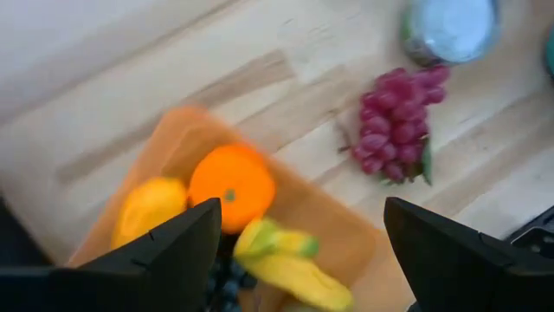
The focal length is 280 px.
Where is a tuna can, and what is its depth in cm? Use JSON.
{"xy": [448, 26], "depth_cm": 26.2}
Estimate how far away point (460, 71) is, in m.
0.300
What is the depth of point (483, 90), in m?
0.307
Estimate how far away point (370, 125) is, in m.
0.252
